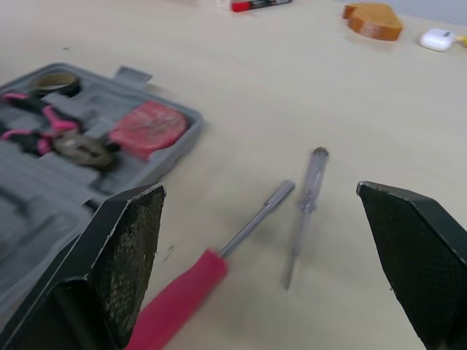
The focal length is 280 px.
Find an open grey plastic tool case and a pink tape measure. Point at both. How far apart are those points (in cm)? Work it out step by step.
Open grey plastic tool case: at (169, 155), depth ≈ 22.6 cm
Pink tape measure: at (149, 126), depth ≈ 24.2 cm
Offset in the image plane ≈ 3.3 cm
Depth offset = 24.2 − 22.6 = 1.6 cm
Distance = √(offset in the image plane² + depth offset²) = √(3.3² + 1.6²) = 3.7 cm
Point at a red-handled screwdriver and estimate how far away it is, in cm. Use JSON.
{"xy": [191, 286], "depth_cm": 16.5}
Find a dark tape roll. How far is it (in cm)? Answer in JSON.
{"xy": [55, 82], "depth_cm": 28.9}
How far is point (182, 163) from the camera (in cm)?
24.8
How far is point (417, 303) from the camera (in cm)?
7.0
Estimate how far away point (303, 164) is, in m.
0.250
